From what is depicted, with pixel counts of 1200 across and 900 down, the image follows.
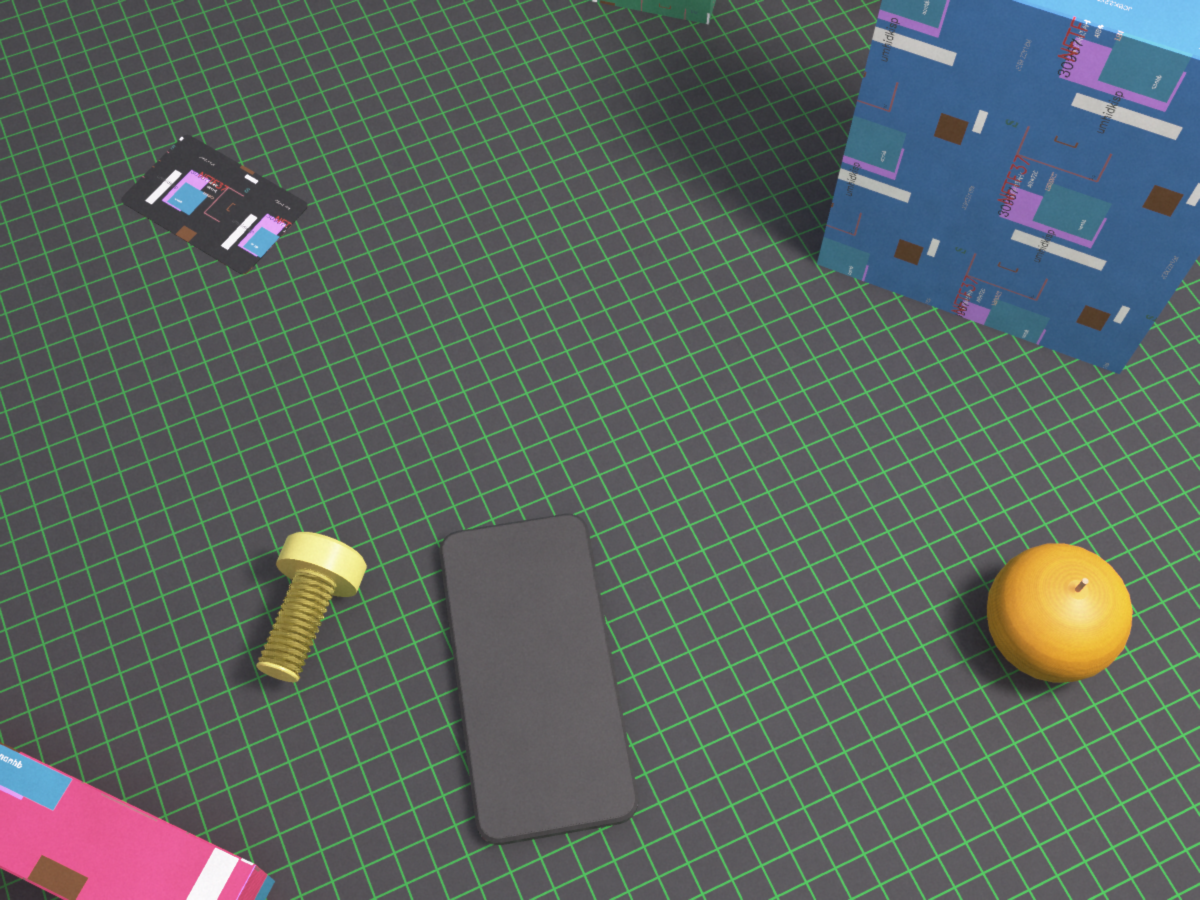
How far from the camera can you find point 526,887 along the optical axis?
1.934ft

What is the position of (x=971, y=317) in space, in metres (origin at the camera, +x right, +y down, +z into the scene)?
(0.188, -0.067, 0.711)

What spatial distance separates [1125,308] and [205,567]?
44.4 centimetres

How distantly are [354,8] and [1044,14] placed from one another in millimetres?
422

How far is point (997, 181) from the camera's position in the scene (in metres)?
0.62

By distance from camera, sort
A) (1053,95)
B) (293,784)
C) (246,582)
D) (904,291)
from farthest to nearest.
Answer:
(904,291) > (246,582) > (293,784) > (1053,95)

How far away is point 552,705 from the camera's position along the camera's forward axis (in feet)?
2.02

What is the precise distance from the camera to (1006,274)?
0.67 meters

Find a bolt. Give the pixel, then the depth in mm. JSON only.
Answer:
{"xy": [307, 598], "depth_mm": 619}

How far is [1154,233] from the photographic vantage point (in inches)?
23.89

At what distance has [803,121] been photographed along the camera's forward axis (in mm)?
771

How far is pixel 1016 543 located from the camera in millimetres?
659

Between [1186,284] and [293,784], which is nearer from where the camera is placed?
[293,784]

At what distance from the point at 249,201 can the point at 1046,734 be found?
0.48 m

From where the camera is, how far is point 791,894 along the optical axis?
58.8 centimetres

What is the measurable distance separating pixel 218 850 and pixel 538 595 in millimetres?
174

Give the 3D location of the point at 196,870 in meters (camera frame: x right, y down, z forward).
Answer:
(-0.159, 0.166, 0.555)

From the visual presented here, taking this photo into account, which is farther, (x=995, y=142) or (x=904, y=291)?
(x=904, y=291)
